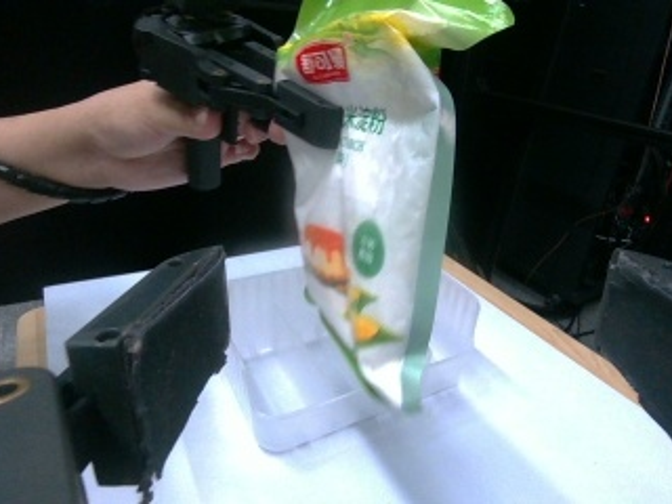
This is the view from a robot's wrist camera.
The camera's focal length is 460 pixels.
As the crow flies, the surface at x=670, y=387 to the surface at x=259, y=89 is 22 cm.
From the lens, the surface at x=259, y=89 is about 24 cm away.
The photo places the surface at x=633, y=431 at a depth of 41 cm.
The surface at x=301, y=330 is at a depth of 50 cm.
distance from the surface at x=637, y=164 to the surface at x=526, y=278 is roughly 60 cm
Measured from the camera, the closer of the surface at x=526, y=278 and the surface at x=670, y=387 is the surface at x=670, y=387.
